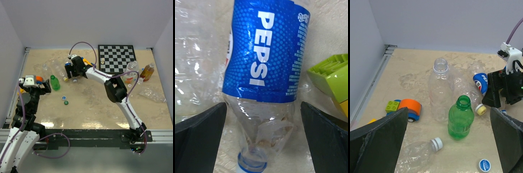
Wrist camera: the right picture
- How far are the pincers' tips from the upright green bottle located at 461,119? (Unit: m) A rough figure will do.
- 0.16 m.
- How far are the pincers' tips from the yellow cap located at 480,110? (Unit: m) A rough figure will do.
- 0.28 m.
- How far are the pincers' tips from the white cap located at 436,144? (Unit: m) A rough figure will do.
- 0.24 m.
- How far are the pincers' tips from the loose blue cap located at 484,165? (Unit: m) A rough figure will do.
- 0.26 m.
